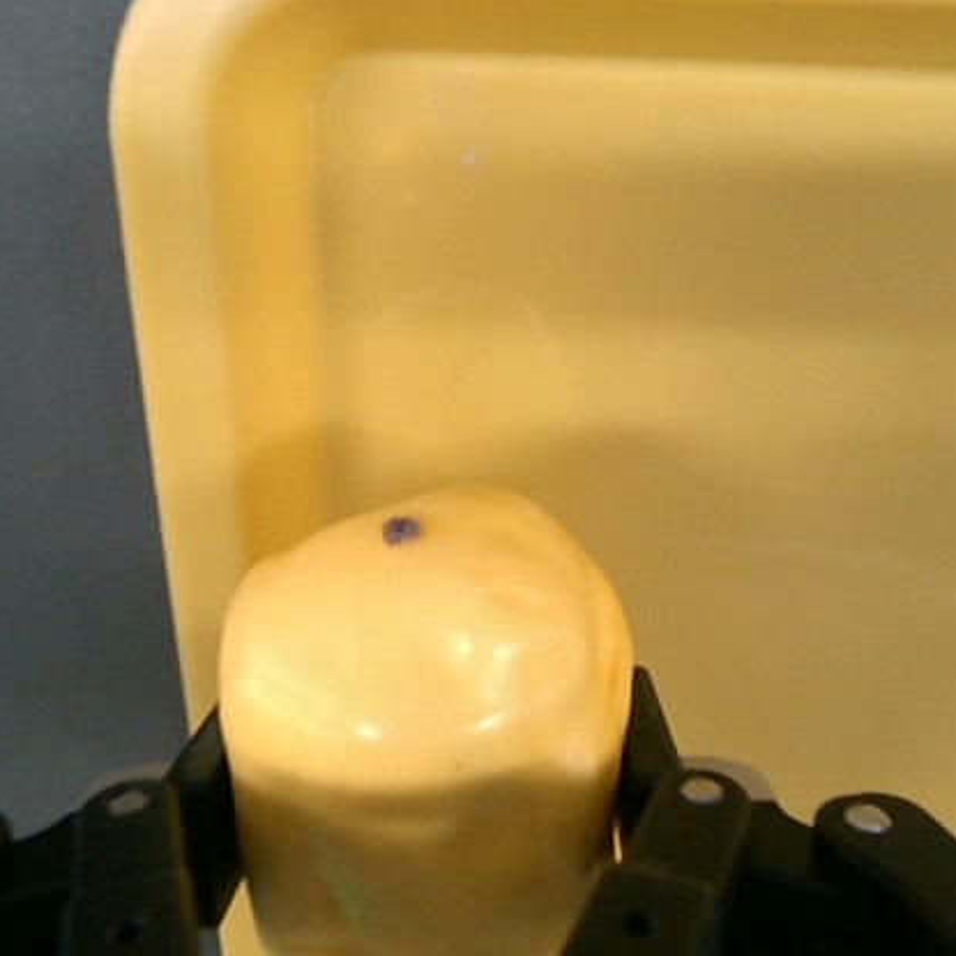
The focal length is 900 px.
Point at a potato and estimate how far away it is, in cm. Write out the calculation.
Location: (425, 706)
Edges: (219, 722), (627, 722)
Size in pixels = 627 - 219 = 408 px
Real size ≈ 5.9 cm
Depth = focal length × real size / size in pixels = 900 × 5.9 / 408 = 13.0 cm
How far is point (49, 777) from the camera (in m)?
0.219
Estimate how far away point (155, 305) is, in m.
0.142
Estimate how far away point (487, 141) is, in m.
0.158
